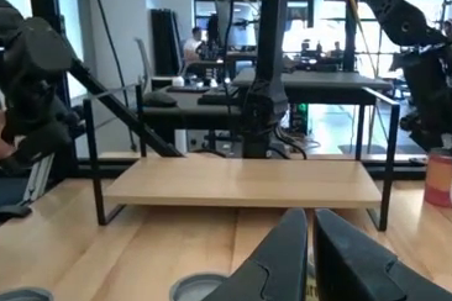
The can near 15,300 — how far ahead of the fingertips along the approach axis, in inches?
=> roughly 6.2 in
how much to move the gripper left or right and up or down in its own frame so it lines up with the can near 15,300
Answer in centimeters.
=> left 21.6 cm / down 16.3 cm
